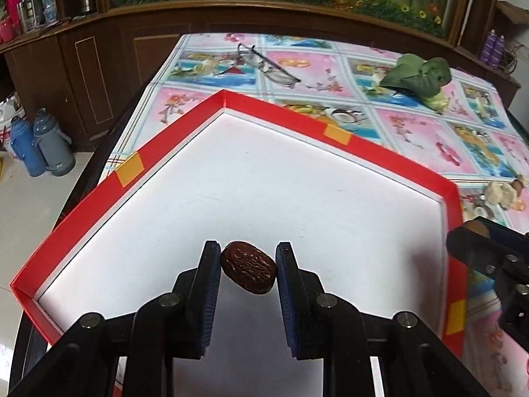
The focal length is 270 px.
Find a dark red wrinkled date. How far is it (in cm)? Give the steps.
Location: (247, 265)
Opposite edges: (224, 249), (272, 284)
Span in pixels = √((272 - 224)² + (284 - 249)²) = 59 px
Physical span ≈ 2.5 cm
Distance from the camera = focal length × physical span / span in pixels = 270 × 2.5 / 59 = 11.4 cm
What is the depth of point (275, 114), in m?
0.247
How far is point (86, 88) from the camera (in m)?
1.058
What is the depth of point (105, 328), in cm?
6.5
